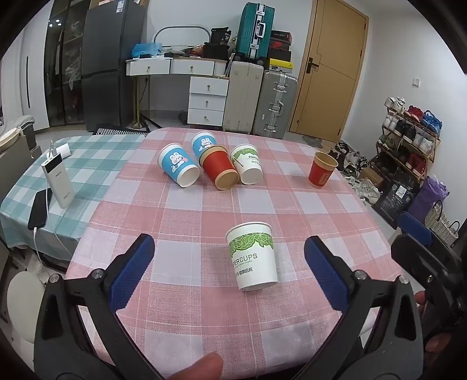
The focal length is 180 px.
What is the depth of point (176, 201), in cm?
35.4
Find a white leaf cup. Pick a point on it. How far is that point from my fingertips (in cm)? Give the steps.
Where the fingertips would meet: at (228, 230), depth: about 13.1 cm
White leaf cup: at (247, 163), depth: about 41.3 cm
Forward = object depth - fingertip depth = 41.3 - 13.1 = 28.2 cm
Right of the fingertips: about 4.4 cm
Down from the fingertips: about -8.2 cm
Straight-line distance = sqrt(forward^2 + right^2 + down^2) = sqrt(28.2^2 + 4.4^2 + (-8.2)^2) = 29.7 cm
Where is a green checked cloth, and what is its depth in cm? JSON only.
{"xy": [96, 163], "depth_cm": 55.1}
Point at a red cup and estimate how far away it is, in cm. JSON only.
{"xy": [220, 166], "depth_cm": 38.4}
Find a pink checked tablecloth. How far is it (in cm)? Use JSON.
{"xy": [186, 216], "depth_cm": 33.0}
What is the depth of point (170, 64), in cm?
131.7
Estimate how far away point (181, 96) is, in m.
1.969
